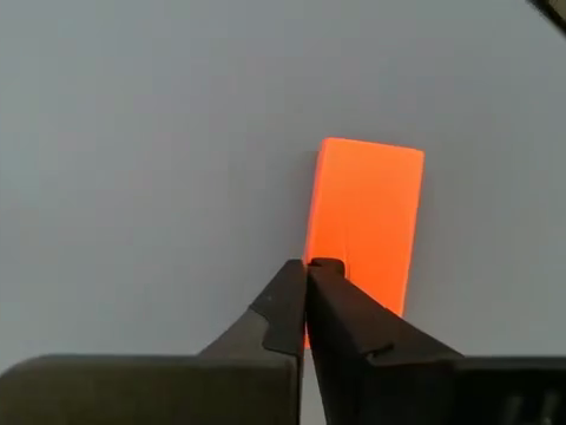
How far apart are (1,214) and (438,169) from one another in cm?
14.7

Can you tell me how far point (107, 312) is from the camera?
124 mm

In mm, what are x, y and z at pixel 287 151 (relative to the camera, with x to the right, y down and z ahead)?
(1, -20, 128)

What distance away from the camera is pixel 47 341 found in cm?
12.2

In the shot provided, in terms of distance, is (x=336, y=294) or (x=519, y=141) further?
(x=519, y=141)

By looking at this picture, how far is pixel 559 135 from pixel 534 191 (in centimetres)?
2.1

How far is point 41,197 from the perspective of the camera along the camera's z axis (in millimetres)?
123

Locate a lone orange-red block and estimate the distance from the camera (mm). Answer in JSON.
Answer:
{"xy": [366, 224], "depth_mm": 107}

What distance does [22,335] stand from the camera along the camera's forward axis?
122 millimetres

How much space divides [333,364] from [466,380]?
0.141 feet

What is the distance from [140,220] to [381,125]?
0.283 feet

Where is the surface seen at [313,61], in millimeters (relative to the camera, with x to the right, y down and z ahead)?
(10, -50, 129)

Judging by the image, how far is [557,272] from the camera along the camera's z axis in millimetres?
132

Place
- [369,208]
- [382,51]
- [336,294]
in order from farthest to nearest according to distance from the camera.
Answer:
[382,51] → [369,208] → [336,294]

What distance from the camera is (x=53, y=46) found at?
12.4 cm

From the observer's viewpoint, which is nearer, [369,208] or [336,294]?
[336,294]

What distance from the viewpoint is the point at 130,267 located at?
0.12 meters

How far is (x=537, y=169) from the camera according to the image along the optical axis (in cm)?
13.2
